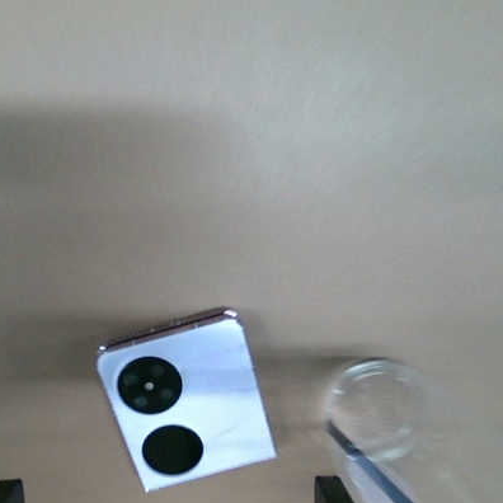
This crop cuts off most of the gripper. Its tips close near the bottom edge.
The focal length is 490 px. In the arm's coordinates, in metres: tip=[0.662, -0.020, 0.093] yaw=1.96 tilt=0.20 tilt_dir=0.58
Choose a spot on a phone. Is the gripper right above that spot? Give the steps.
Phone: pixel (181, 384)
Going straight down, the gripper lands at: (172, 372)
Gap right in the picture ~ 0.005 m
Gap up in the picture ~ -0.007 m
Picture right, in the arm's axes = (cos(yaw), sin(yaw)) = (cos(1.96), sin(1.96)) = (-0.379, 0.925)
Picture up, in the arm's axes = (-sin(yaw), cos(yaw)) = (-0.925, -0.379)
Move = gap right * picture right + gap up * picture up = 0.005 * (-0.379, 0.925) + (-0.007) * (-0.925, -0.379) = (0.005, 0.007) m
Target = tip + move = (0.662, -0.020) + (0.005, 0.007) = (0.667, -0.013) m
Distance to move = sqrt(0.005**2 + 0.007**2) = 0.009 m
Lined up (within 0.02 m)? 0.009 < 0.02, so yes
